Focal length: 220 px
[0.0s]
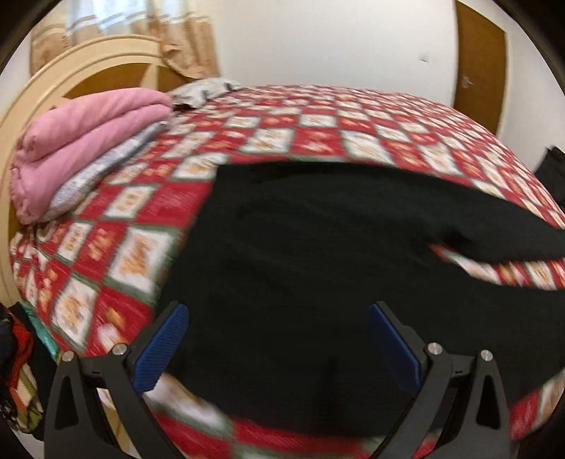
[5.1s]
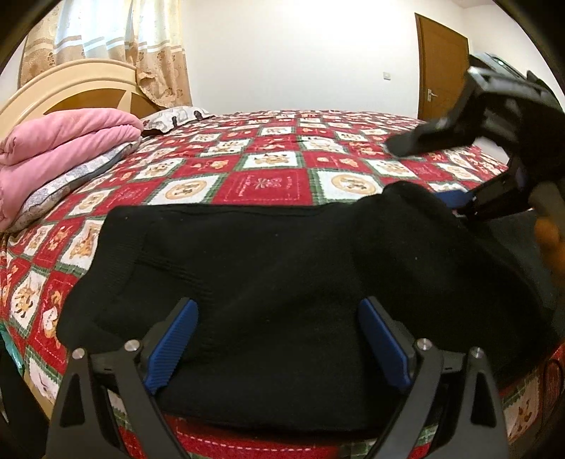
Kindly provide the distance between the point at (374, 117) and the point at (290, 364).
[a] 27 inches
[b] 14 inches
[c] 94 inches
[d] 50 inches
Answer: [d]
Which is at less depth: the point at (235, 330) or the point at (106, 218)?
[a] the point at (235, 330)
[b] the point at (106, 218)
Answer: [a]
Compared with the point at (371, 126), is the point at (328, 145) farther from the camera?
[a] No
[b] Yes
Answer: [a]
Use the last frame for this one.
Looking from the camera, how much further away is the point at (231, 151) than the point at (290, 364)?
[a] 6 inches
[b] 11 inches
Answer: [b]
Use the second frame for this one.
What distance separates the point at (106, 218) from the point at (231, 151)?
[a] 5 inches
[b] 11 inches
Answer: [b]
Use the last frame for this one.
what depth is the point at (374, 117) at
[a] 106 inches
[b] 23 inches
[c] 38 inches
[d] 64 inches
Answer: [c]
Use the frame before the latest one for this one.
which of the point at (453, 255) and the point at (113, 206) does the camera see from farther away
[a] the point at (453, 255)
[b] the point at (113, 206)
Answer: [b]
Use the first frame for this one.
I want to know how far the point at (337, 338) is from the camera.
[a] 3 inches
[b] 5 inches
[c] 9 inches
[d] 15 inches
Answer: [b]
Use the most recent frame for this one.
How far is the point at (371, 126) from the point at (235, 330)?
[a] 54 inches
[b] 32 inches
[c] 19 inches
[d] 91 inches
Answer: [b]
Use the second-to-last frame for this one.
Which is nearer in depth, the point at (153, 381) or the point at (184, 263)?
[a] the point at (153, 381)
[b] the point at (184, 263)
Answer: [a]
